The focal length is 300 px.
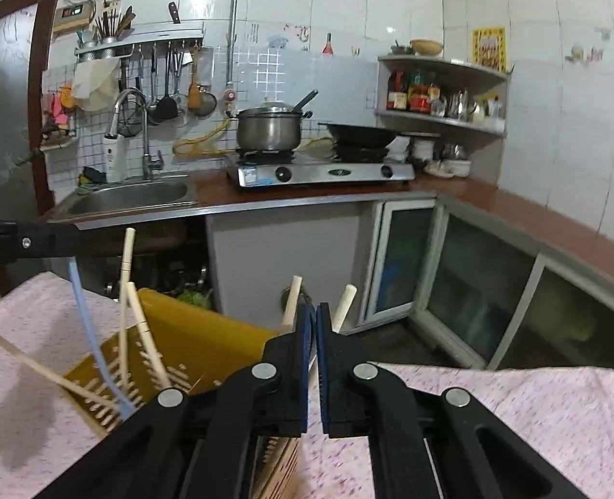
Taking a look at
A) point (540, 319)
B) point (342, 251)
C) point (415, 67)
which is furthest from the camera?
point (415, 67)

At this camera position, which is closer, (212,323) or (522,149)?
(212,323)

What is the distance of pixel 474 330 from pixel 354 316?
549 mm

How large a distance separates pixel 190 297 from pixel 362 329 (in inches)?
30.51

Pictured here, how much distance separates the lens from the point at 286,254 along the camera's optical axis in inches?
42.91

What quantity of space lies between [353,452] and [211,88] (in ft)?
4.552

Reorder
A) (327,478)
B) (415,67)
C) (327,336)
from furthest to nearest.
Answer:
1. (415,67)
2. (327,478)
3. (327,336)

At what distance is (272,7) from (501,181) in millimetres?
1509

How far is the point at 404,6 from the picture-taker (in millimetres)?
1281

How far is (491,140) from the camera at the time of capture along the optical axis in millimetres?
1366

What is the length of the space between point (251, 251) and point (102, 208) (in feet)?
1.808

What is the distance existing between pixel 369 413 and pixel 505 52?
73.15 inches

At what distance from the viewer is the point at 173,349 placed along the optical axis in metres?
0.175

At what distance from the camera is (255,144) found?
101.5cm

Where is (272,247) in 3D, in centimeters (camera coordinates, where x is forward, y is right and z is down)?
(105.3, -12.3, -0.6)

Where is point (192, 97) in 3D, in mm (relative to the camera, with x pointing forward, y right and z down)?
(1090, -494, -645)

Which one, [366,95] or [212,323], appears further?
[366,95]

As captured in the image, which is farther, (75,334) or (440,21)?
(440,21)

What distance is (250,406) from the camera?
2.56 inches

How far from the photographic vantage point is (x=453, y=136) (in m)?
1.540

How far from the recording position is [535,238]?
0.752 metres

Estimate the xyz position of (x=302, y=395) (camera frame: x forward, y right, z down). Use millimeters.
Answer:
(75, -1, 40)

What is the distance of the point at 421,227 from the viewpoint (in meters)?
1.214
